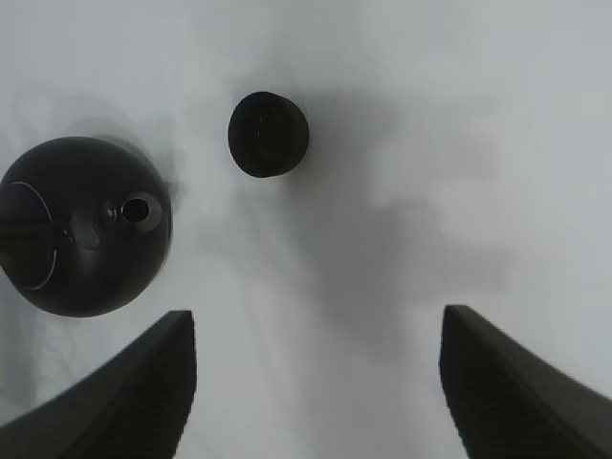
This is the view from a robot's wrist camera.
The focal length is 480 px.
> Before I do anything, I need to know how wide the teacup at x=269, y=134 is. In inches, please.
about 1.9 in
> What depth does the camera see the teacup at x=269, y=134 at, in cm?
about 29.5 cm
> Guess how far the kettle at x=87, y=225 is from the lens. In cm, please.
about 29.3 cm
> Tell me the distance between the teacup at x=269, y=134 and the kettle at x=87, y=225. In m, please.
about 0.124 m
